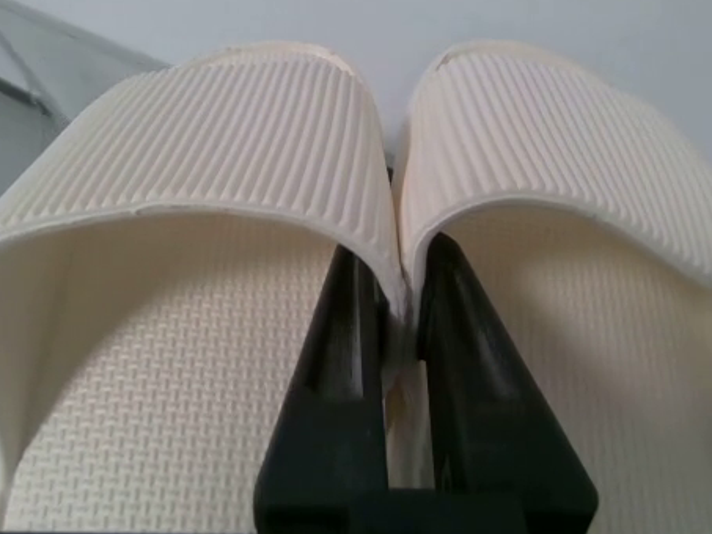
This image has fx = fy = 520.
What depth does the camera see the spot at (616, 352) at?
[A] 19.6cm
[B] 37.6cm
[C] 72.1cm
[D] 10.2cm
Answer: A
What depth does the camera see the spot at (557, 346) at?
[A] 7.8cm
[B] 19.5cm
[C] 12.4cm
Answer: B
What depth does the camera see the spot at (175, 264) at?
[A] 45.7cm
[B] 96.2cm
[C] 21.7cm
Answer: C
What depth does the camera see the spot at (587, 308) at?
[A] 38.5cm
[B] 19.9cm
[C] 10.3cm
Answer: B
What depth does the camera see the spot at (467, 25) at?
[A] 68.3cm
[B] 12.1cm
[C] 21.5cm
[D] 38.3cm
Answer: D
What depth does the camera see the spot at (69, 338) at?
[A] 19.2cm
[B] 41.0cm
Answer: A
